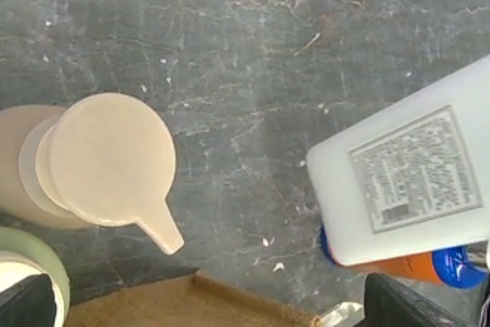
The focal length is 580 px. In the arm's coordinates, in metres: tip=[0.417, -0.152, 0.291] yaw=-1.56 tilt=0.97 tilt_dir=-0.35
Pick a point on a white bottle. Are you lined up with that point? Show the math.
White bottle: at (435, 173)
Going straight down, the gripper lands at: (25, 242)
Gap right in the image ≈ 0.141 m
Gap up in the image ≈ 0.035 m
Image right, in the arm's axes = (cos(yaw), sin(yaw)) = (cos(-1.56), sin(-1.56)) = (0.011, -1.000)
Image up, in the arm's axes = (-sin(yaw), cos(yaw)) = (1.000, 0.011)
Move = gap right × image right + gap up × image up = 0.141 × (0.011, -1.000) + 0.035 × (1.000, 0.011) = (0.037, -0.141) m
Target = tip + move = (0.417, -0.152) + (0.037, -0.141) = (0.454, -0.293) m
Distance to move = √(0.037² + (-0.141)²) = 0.146 m
Lined up (within 0.02 m)? 0.146 ≥ 0.02, so no
